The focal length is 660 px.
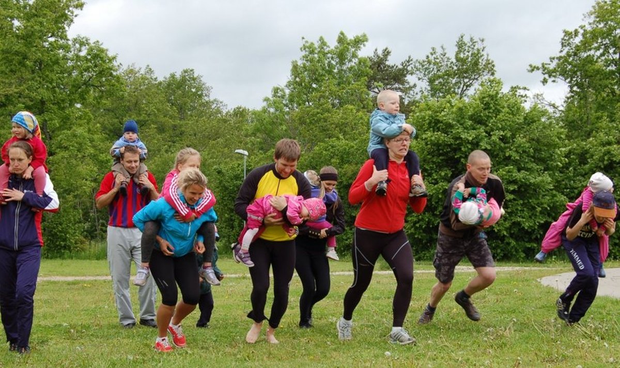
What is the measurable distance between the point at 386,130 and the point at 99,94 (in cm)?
3344

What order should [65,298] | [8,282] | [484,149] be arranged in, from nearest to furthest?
1. [8,282]
2. [65,298]
3. [484,149]

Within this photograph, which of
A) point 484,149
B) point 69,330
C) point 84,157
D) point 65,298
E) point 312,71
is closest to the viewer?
point 69,330

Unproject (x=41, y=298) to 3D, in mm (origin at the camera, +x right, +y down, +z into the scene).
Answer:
(-5141, 2193, 12648)

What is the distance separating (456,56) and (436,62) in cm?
166

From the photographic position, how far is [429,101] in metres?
28.2

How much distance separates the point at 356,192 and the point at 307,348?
1.68m

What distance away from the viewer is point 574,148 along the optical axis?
91.1ft

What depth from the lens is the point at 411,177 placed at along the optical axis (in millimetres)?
6973

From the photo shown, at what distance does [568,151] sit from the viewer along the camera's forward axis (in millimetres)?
27656

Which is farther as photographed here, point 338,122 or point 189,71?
point 189,71

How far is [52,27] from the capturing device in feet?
112

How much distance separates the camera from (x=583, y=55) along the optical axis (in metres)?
39.0

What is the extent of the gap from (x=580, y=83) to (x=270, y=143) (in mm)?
22924

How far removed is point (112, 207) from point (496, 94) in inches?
822

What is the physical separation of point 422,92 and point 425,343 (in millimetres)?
48105

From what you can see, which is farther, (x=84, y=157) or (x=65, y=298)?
(x=84, y=157)

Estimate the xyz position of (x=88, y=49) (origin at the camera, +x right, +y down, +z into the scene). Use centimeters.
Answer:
(-1196, -726, 3575)

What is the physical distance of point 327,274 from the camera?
8.47 meters

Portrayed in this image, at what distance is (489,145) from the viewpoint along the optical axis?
2544 cm

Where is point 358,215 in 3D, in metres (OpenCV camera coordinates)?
(0.53, 0.34, 7.22)

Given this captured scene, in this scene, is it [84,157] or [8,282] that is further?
[84,157]

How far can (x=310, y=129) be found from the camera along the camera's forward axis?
39.0m
